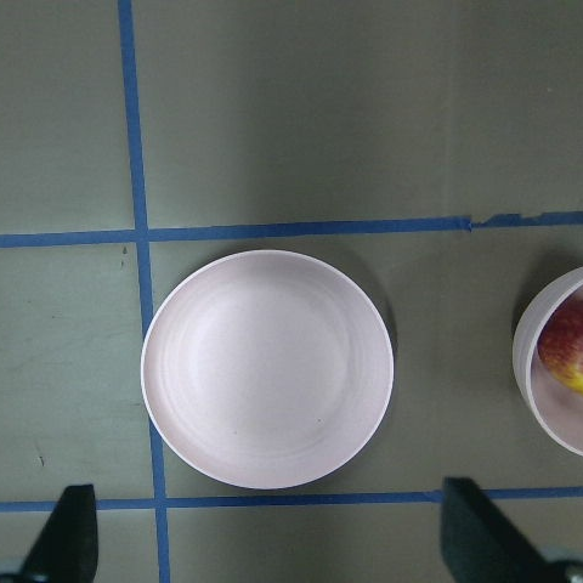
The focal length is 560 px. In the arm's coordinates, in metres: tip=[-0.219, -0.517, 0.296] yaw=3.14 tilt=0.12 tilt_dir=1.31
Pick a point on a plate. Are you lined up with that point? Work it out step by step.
Plate: at (267, 352)
Where the gripper would land: (247, 285)
Offset right in the picture ≈ 0.017 m
Offset up in the picture ≈ -0.058 m
Picture right, in the arm's axes = (cos(yaw), sin(yaw)) = (cos(3.14), sin(3.14)) = (-1.000, 0.002)
Picture up, in the arm's axes = (-sin(yaw), cos(yaw)) = (-0.002, -1.000)
Move = offset right × picture right + offset up × picture up = 0.017 × (-1.000, 0.002) + (-0.058) × (-0.002, -1.000) = (-0.017, 0.058) m
Goal = tip + move = (-0.219, -0.517) + (-0.017, 0.058) = (-0.236, -0.459) m
Length of the move = √((-0.017)² + 0.058²) = 0.060 m
Lined up (within 0.02 m)? 0.060 ≥ 0.02, so no
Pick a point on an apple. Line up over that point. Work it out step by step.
Apple: at (572, 340)
Where the gripper would land: (247, 285)
Offset right in the picture ≈ 0.236 m
Offset up in the picture ≈ -0.035 m
Picture right, in the arm's axes = (cos(yaw), sin(yaw)) = (cos(3.14), sin(3.14)) = (-1.000, 0.002)
Picture up, in the arm's axes = (-sin(yaw), cos(yaw)) = (-0.002, -1.000)
Move = offset right × picture right + offset up × picture up = 0.236 × (-1.000, 0.002) + (-0.035) × (-0.002, -1.000) = (-0.236, 0.035) m
Goal = tip + move = (-0.219, -0.517) + (-0.236, 0.035) = (-0.455, -0.482) m
Length of the move = √((-0.236)² + 0.035²) = 0.239 m
Lined up before the move (within 0.02 m)? 0.239 ≥ 0.02, so no
